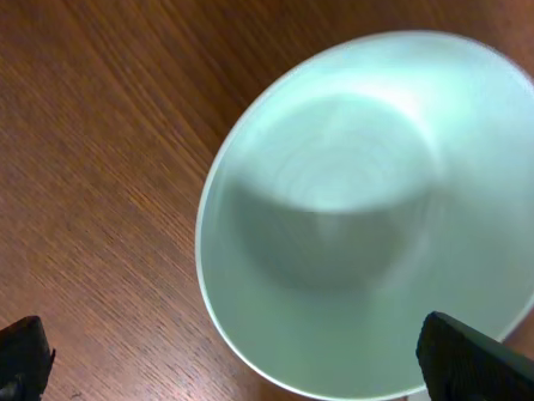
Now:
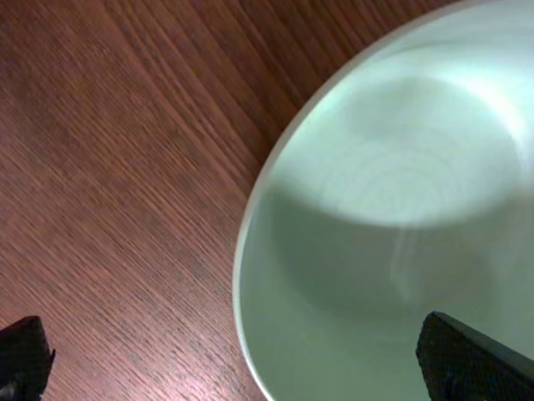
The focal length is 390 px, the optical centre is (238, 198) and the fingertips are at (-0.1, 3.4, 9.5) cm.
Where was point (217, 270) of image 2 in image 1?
[192, 255]
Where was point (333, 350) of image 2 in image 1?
[291, 317]
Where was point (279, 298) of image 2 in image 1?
[243, 275]
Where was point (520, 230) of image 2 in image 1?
[438, 213]
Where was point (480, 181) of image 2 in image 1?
[402, 174]
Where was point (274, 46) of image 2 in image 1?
[228, 71]
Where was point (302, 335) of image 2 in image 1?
[263, 305]
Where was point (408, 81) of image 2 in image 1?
[336, 96]
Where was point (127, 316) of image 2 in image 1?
[118, 297]
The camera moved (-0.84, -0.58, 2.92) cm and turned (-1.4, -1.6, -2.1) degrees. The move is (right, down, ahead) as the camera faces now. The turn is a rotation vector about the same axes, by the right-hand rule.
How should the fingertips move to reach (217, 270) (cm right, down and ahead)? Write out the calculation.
Same point in image 1: (192, 255)
Lens distortion: small
Without the rotation = (192, 255) rotated by (1.4, 1.6, 2.1) degrees = (201, 244)
Parallax in y = 244 − 270 = -26 px
Pixels from centre = 244 − 198 = 46 px
Depth = (focal length × move down − pixels from centre × move ahead) ÷ parallax = (390 × (-0.58) − 46 × 2.92) ÷ (-26) = (-226.2 − 134.32) ÷ (-26) = -360.52 ÷ (-26) = 13.9 cm
Right of the camera = (x − centre x) × depth ÷ focal length = (217 − 238) × 13.9 ÷ 390 = -0.7 cm
Down from the camera = (y − centre y) × depth ÷ focal length = (270 − 198) × 13.9 ÷ 390 = 2.6 cm
From the fingertips = (right, down, depth) − fingertips = (-0.7, 2.6, 13.9) − (-0.1, 3.4, 9.5) = (-0.6, -0.8, 4.4) cm
Would closing now pinch that exact spot? no
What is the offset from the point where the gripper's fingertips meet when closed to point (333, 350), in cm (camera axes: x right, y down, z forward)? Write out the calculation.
Same point in image 1: (291, 317)
Lens distortion: small
Without the rotation = (291, 317) rotated by (1.4, 1.6, 2.1) degrees = (297, 309)
Parallax in y = 309 − 350 = -41 px
Pixels from centre = 309 − 198 = 111 px
Depth = (focal length × move down − pixels from centre × move ahead) ÷ parallax = (390 × (-0.58) − 111 × 2.92) ÷ (-41) = (-226.2 − 324.12) ÷ (-41) = -550.32 ÷ (-41) = 13.4 cm
Right of the camera = (x − centre x) × depth ÷ focal length = (333 − 238) × 13.4 ÷ 390 = 3.3 cm
Down from the camera = (y − centre y) × depth ÷ focal length = (350 − 198) × 13.4 ÷ 390 = 5.2 cm
From the fingertips = (right, down, depth) − fingertips = (3.3, 5.2, 13.4) − (-0.1, 3.4, 9.5) = (3.4, 1.8, 3.9) cm
Would closing now pinch that exact spot? no
